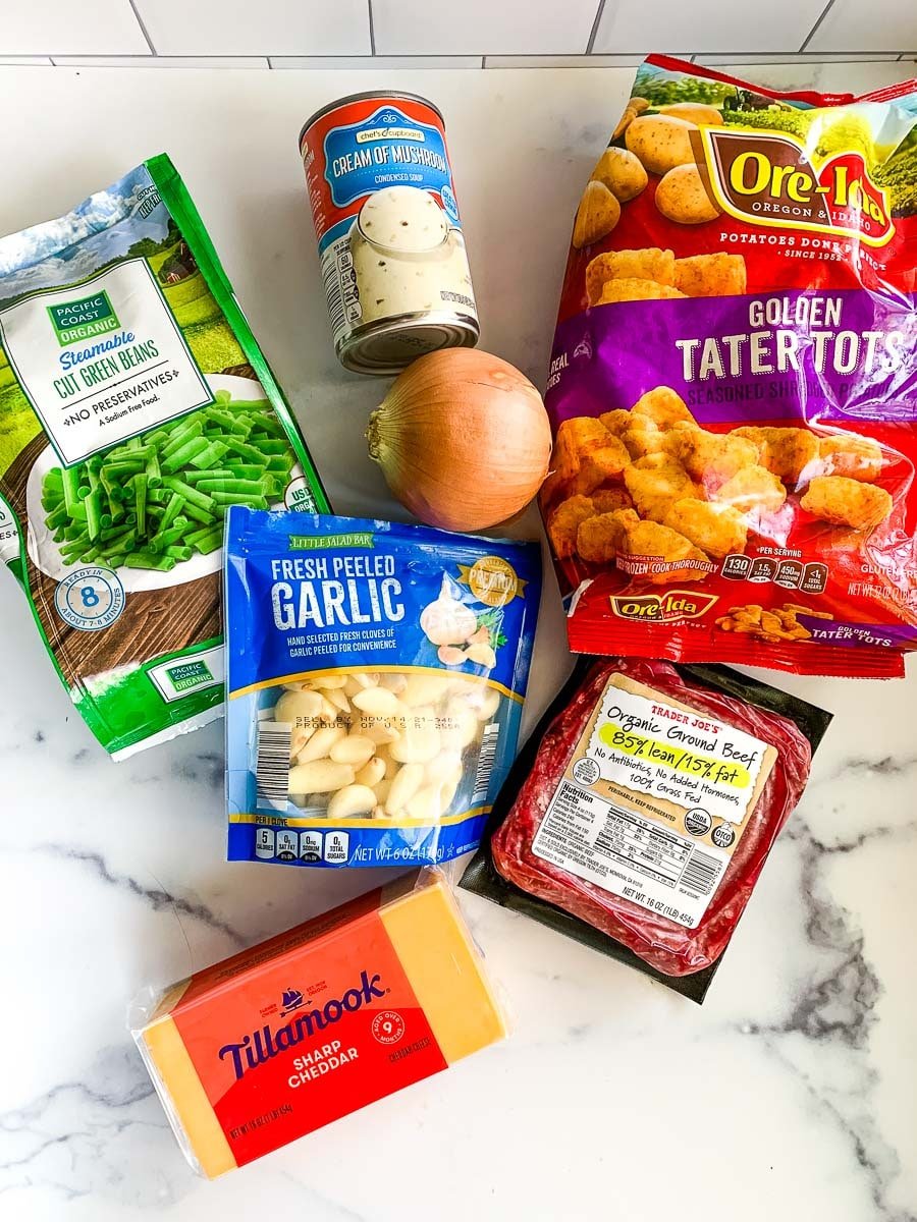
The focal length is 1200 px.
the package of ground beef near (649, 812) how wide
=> approximately 4.7 inches
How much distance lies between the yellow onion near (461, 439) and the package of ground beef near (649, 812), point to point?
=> approximately 7.1 inches
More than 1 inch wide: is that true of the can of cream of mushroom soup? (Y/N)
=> Y
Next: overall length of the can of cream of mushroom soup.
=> approximately 4.4 inches
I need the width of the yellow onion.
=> approximately 3.0 inches
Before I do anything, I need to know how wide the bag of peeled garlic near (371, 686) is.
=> approximately 5.1 inches
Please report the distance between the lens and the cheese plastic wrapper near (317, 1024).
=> approximately 19.6 inches
